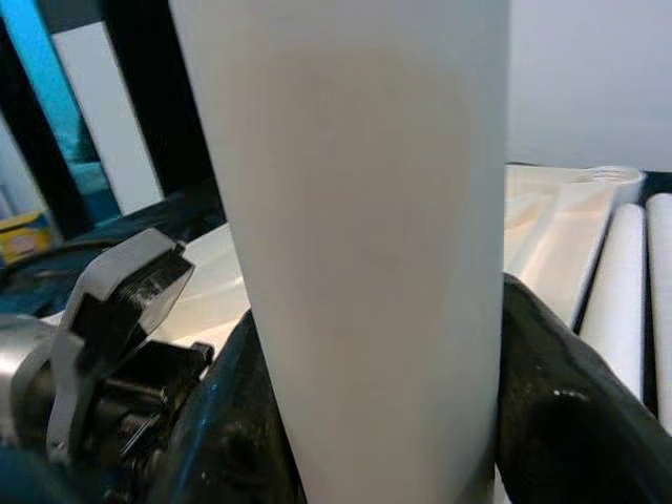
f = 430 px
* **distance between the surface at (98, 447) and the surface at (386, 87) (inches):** 6.9
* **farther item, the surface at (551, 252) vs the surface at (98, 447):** surface at (551, 252)
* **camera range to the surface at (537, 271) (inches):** 13.0
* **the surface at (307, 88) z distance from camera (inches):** 2.1
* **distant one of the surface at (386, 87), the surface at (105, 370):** surface at (105, 370)
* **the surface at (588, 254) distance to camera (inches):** 13.9
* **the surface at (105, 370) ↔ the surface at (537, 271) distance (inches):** 11.8
